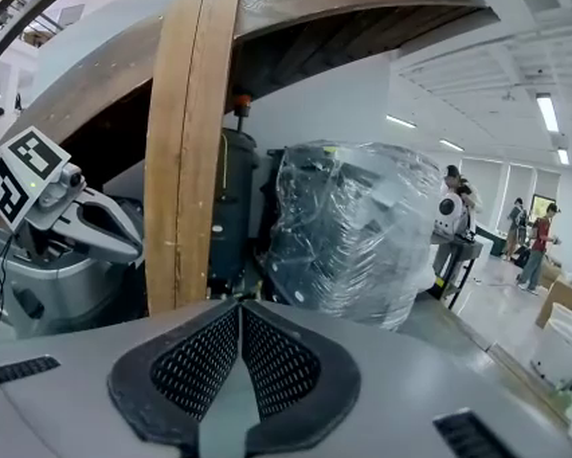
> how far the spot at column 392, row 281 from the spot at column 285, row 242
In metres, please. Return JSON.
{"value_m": 0.496}
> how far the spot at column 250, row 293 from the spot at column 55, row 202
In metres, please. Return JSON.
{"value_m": 1.250}
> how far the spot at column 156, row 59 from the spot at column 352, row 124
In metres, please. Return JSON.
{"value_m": 2.063}
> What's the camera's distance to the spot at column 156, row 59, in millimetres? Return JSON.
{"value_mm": 261}
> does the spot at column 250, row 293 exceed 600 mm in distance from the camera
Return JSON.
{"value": true}
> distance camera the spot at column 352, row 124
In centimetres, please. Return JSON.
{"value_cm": 193.7}
